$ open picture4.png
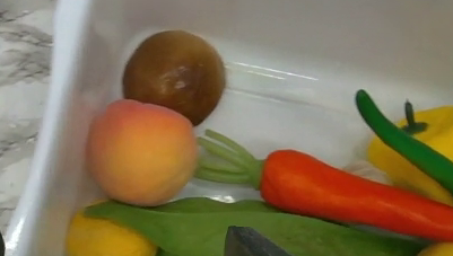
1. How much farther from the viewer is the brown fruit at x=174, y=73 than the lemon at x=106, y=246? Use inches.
Roughly 2.5 in
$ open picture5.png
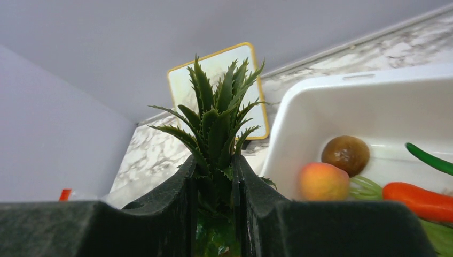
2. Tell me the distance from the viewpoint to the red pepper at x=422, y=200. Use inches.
Roughly 10.6 in
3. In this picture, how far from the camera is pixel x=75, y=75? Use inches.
Roughly 32.1 in
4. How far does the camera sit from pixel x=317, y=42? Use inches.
Roughly 22.5 in
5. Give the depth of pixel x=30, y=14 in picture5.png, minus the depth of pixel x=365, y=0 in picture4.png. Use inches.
11.5 in
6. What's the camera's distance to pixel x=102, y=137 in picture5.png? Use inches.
Roughly 36.3 in
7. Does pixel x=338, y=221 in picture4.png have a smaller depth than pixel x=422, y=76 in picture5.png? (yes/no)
No
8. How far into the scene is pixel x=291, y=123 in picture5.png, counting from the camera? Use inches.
Roughly 14.3 in
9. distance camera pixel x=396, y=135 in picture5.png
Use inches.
Roughly 14.2 in
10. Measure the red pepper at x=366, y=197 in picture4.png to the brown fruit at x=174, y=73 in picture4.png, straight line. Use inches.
Roughly 6.0 in
